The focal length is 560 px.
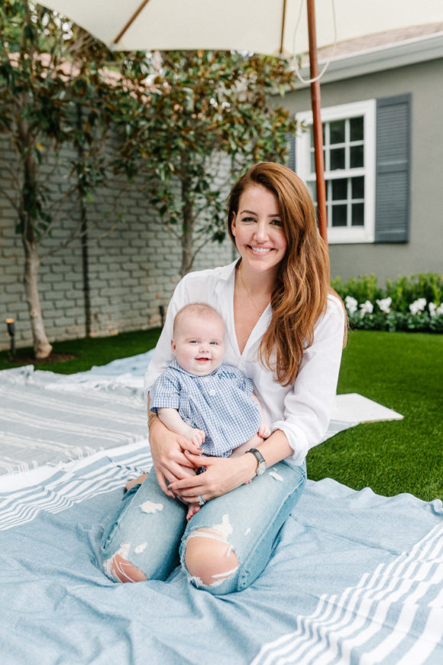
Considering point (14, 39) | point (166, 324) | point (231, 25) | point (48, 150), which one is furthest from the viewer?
point (48, 150)

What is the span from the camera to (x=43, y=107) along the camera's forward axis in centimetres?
437

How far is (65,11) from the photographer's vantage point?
290 centimetres

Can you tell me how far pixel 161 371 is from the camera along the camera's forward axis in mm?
1959

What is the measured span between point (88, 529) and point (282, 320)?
0.97 meters

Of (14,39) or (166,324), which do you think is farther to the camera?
(14,39)

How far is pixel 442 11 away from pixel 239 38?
112 centimetres

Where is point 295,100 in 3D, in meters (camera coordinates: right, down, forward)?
(1.04, -3.29, 7.94)

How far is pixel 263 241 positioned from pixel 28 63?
3.62 m

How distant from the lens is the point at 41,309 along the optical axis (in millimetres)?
6008

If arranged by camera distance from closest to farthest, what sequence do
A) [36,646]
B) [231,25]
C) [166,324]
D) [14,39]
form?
[36,646] → [166,324] → [231,25] → [14,39]

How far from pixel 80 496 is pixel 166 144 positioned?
3.80m

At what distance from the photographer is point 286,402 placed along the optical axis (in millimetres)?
1791

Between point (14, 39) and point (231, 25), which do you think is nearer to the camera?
point (231, 25)

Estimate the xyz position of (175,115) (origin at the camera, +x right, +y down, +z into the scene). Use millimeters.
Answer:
(-442, -2070, 5355)

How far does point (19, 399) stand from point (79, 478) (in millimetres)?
1446

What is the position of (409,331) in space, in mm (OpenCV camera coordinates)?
(2100, -13, 6273)

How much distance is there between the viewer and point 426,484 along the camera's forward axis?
2344 mm

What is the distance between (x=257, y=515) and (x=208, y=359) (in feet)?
1.65

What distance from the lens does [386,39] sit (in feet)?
24.2

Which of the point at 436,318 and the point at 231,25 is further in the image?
the point at 436,318

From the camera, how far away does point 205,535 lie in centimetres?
150

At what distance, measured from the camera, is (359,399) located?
11.8 feet
